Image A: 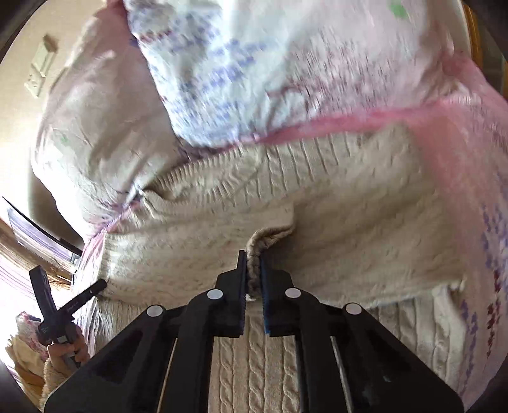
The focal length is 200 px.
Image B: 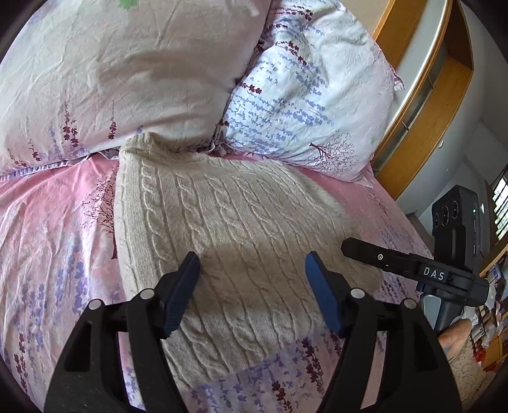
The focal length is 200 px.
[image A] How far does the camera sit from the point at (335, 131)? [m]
0.189 m
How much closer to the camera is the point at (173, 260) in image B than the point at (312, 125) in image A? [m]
0.099 m
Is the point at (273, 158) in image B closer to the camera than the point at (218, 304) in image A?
No
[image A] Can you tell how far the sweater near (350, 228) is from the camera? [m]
0.129 m
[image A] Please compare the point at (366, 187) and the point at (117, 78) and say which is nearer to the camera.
The point at (366, 187)
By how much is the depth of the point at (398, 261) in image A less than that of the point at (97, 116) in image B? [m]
0.047 m
